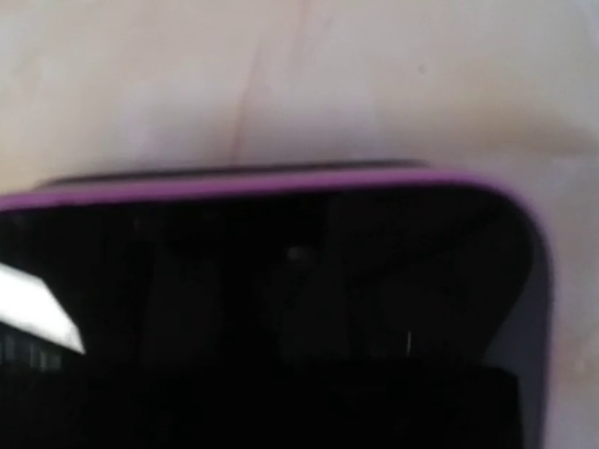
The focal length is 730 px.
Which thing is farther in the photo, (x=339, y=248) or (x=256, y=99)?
(x=256, y=99)

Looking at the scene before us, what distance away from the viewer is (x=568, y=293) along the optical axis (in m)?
0.112

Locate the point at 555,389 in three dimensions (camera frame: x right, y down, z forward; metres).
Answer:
(0.041, 0.026, 0.112)

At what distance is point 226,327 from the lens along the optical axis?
3.15 inches

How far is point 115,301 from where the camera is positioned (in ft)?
0.258

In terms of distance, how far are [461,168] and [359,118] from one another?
0.017m

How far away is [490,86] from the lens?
0.112m

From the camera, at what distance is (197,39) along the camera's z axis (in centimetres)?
11.0

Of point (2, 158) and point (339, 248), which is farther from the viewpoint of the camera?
point (2, 158)

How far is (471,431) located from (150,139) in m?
0.062

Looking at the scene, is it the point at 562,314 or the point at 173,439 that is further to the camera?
the point at 562,314

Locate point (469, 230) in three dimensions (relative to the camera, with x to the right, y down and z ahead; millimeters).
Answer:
(19, 1, 81)

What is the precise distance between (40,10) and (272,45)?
3.7cm

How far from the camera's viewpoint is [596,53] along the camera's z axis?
0.373 feet

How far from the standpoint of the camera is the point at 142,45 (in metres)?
0.109

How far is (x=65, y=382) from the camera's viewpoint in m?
0.079

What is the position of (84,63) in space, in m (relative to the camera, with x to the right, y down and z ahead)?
(-0.033, -0.025, 0.109)

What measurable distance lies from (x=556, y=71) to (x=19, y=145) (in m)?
0.085

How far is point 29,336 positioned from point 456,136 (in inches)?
2.71

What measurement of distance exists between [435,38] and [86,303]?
67 millimetres

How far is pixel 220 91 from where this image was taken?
0.360 ft
